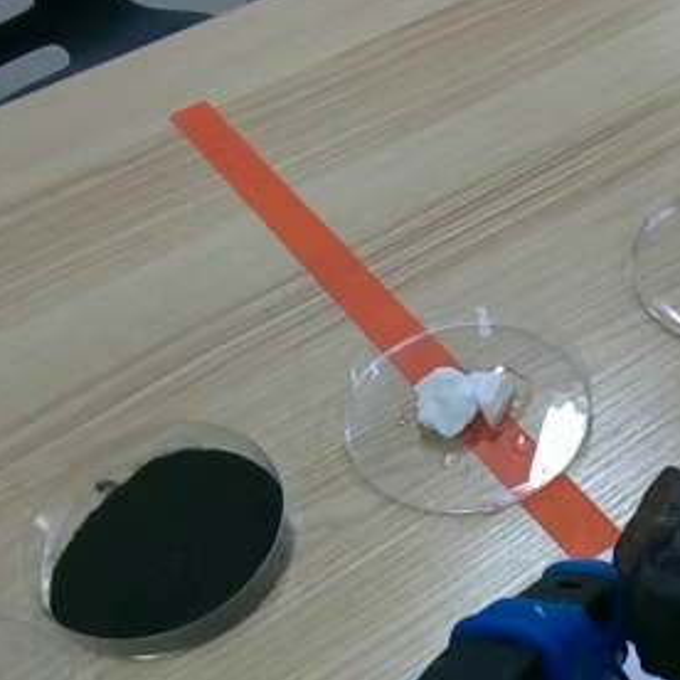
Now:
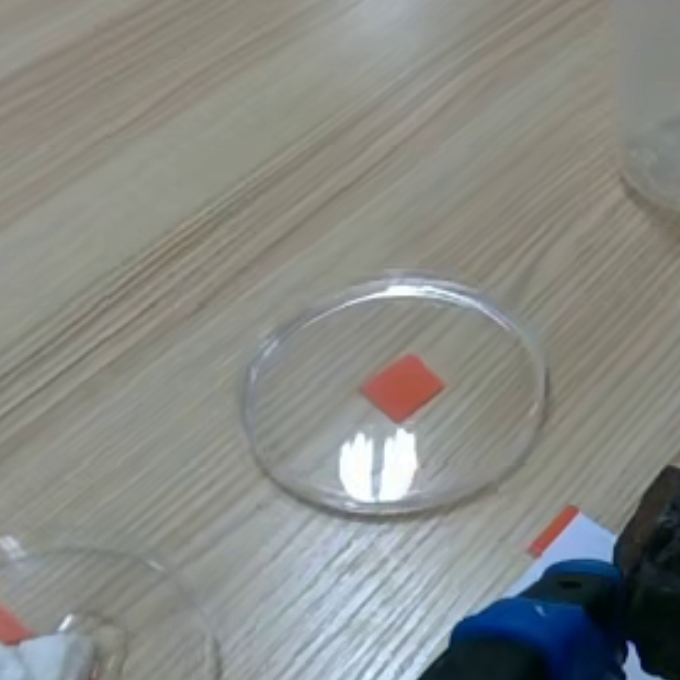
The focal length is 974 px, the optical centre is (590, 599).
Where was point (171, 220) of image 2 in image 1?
[595, 115]
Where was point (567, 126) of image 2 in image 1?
out of view
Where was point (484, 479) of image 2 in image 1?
out of view
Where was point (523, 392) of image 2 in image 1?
out of view
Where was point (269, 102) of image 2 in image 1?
out of view
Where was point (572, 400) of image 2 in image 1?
out of view
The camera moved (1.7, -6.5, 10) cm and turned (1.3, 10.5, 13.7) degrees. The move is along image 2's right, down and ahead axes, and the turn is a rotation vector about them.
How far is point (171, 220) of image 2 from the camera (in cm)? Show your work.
In image 1: (595, 115)
Lens distortion: small
Without the rotation = (595, 115) rotated by (-1.3, -10.5, -13.7) degrees = (302, 164)
Shift in x = 302 − 171 = 131 px
Pixels from centre = 302 − 590 = -288 px
Depth = (focal length × move right − pixels from centre × move ahead) ÷ shift = (974 × 1.7 − (-288) × 10) ÷ 131 = (1655.8 − (-2880)) ÷ 131 = 4535.8 ÷ 131 = 34.6 cm
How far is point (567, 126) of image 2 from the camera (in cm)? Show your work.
In image 1: out of view, so can't triangulate
Depth by eye ≈ 37.0 cm
